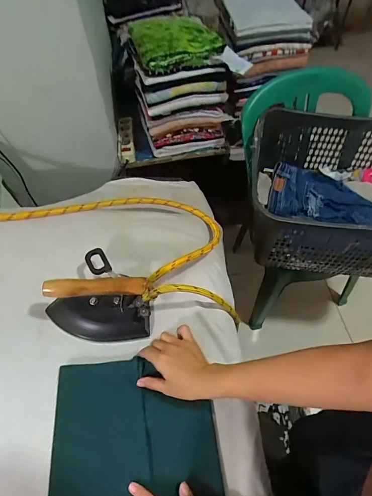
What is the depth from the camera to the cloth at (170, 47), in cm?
94.3
